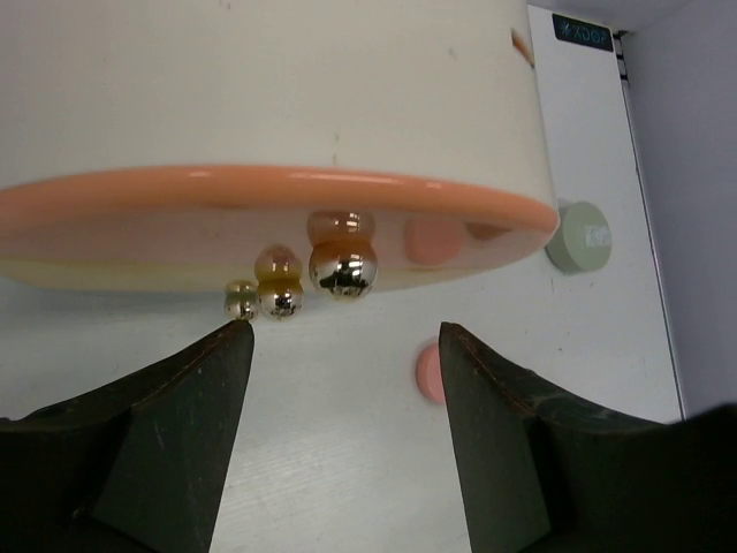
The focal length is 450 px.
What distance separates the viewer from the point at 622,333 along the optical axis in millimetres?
527

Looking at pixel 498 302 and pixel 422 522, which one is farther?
pixel 498 302

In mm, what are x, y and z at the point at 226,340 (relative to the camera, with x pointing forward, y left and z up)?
(124, 37, -16)

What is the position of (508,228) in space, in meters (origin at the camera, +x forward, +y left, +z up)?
(0.142, -0.047, 0.016)

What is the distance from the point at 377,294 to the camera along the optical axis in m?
0.392

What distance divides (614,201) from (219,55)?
0.565 m

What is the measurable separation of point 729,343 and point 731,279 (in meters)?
0.081

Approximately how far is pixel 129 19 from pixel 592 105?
0.584m

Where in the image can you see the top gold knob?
(342, 267)

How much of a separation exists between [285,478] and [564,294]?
346 millimetres

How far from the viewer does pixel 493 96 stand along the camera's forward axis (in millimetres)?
136

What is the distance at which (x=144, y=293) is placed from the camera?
1.025 feet

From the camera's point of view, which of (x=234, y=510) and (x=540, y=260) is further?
(x=540, y=260)

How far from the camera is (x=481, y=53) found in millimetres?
135

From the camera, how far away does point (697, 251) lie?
584 mm

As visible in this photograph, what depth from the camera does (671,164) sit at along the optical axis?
0.602 m

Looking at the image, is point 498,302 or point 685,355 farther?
point 685,355

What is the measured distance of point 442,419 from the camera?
406mm
